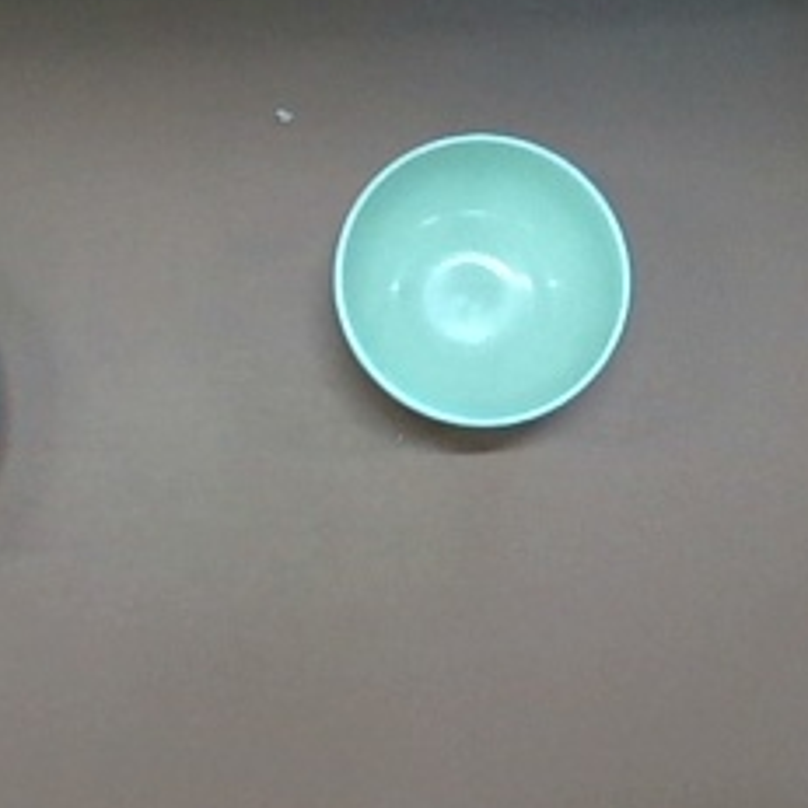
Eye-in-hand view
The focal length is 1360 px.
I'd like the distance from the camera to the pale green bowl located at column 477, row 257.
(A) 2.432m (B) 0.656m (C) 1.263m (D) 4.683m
B

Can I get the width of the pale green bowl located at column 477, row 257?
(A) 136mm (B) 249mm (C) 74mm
A

